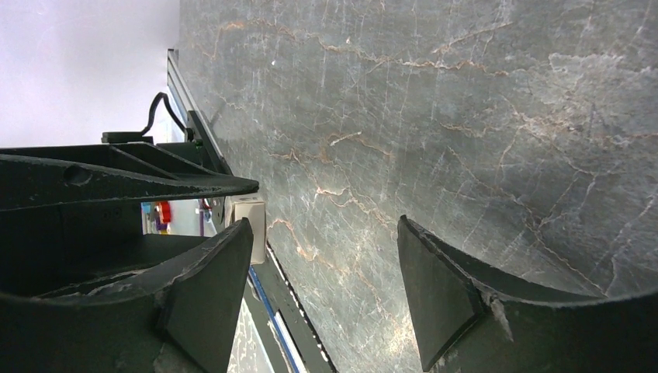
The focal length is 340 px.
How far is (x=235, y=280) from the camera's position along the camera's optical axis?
12.1 cm

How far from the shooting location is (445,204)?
0.517 feet

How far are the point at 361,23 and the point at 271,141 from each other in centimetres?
14.5

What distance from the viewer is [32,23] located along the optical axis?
534 mm

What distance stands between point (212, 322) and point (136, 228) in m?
0.132

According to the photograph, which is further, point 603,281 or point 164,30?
point 164,30

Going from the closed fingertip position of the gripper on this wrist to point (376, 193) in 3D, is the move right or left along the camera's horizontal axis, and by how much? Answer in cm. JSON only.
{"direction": "right", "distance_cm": 3.0}

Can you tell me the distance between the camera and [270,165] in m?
0.316

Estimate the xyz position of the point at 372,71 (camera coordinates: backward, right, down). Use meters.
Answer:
(-0.188, 0.025, -0.065)

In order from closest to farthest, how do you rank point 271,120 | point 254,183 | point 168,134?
1. point 254,183
2. point 271,120
3. point 168,134

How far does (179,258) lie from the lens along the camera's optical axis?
9.8 centimetres

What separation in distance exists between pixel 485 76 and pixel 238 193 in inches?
4.93

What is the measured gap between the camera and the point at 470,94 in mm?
140

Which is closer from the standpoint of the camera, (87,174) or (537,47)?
(537,47)

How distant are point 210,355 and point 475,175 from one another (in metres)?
0.121

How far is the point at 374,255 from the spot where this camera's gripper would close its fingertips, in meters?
0.068

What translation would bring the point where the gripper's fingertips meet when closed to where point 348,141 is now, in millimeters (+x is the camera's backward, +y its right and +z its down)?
(-64, 15, -46)

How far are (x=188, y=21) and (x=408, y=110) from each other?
470 millimetres

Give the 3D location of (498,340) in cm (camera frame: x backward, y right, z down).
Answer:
(-6.2, 3.2, 2.9)

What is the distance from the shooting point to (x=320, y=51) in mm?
227

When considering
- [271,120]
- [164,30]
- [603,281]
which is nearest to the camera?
[603,281]

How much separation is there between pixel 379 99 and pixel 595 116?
101mm

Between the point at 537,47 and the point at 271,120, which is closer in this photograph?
the point at 537,47

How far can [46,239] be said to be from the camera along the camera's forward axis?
15.0 centimetres

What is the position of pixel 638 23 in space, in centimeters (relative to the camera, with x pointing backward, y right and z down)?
(-9.5, 8.9, -4.7)

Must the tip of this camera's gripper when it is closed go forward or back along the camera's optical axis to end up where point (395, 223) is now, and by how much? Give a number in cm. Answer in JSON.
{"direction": "forward", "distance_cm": 3.7}

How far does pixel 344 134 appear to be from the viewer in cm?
21.6
